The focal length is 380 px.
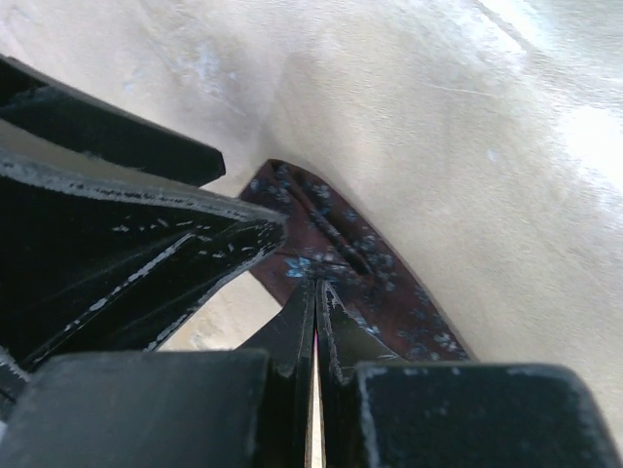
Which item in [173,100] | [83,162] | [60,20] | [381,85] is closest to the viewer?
[83,162]

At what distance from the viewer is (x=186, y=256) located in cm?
11.0

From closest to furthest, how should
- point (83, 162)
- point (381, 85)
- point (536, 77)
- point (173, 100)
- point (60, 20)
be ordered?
point (83, 162) < point (536, 77) < point (381, 85) < point (173, 100) < point (60, 20)

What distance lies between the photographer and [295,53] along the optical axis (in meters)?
0.164

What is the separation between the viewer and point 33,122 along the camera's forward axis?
0.118m

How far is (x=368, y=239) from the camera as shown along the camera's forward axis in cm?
16.1

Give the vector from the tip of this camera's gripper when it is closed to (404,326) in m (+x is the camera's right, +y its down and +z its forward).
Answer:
(0.037, 0.018, 0.009)

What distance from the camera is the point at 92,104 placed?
0.412 feet

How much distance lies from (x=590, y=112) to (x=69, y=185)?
0.150 meters

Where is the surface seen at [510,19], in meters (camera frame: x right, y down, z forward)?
(0.064, -0.074, 0.127)

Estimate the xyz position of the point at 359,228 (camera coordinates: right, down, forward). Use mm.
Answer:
(17, -5, 162)

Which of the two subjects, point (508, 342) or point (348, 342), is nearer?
point (348, 342)

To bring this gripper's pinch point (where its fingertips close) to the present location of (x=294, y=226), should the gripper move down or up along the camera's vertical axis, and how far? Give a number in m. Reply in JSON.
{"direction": "up", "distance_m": 0.023}

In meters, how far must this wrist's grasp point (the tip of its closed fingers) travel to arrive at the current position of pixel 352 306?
0.023

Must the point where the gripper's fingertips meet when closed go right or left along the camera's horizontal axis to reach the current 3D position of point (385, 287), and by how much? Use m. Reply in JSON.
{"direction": "right", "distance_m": 0.029}

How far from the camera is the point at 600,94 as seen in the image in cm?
12.2

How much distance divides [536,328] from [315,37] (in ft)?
0.482

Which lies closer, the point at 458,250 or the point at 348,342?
the point at 348,342

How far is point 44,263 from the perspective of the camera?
85 millimetres

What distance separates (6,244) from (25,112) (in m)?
0.061

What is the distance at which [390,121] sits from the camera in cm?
15.3

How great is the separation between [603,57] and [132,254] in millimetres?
152

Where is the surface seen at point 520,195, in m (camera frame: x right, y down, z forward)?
(0.074, -0.016, 0.139)

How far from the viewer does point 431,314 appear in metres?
0.158

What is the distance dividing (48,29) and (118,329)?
8.80 inches

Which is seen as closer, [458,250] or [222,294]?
[458,250]

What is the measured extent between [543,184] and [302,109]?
0.101 m
